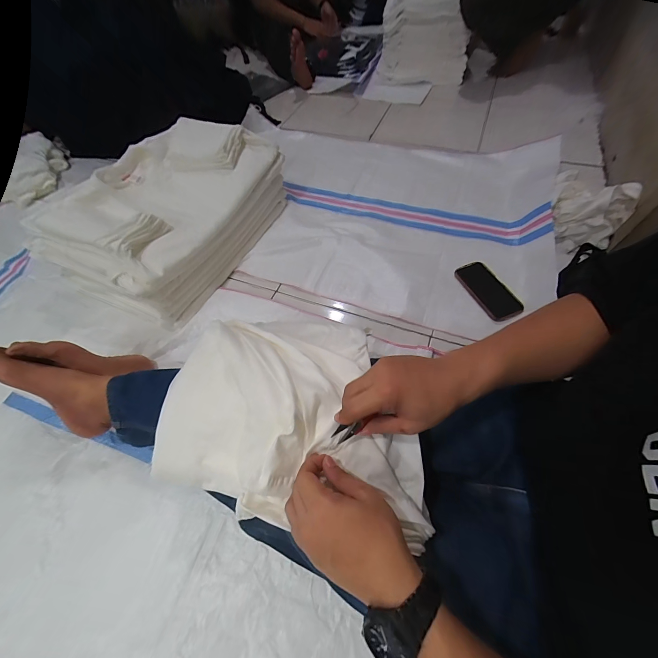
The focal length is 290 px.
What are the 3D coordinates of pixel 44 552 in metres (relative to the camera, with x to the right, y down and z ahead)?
(-0.463, 0.364, 0.467)

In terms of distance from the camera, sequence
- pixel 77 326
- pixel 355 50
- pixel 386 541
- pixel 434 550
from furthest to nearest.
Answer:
pixel 355 50 > pixel 77 326 > pixel 434 550 > pixel 386 541

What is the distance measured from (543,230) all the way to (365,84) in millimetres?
1072

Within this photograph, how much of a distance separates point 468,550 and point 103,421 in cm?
58.5

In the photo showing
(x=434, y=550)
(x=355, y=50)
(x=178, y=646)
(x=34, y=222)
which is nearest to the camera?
(x=434, y=550)

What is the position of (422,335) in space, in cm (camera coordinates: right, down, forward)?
(21.0, 1.4, 64.6)

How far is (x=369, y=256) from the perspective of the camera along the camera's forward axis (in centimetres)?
76.7

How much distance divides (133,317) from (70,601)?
534 millimetres

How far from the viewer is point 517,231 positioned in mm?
768

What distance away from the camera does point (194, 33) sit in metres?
0.979

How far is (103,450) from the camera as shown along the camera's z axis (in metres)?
0.550

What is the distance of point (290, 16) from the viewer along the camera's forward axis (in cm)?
120.8

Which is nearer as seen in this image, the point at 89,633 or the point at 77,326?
the point at 89,633

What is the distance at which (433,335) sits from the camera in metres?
0.647

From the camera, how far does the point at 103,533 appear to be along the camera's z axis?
1.581 feet

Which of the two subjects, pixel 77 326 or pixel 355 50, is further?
pixel 355 50

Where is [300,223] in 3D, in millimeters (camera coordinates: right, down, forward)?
(-83, -311, 844)

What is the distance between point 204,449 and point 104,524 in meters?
0.282

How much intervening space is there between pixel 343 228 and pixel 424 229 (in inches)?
9.10

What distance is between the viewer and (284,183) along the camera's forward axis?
910 millimetres

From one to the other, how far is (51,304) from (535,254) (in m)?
1.242

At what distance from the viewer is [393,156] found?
1007 millimetres
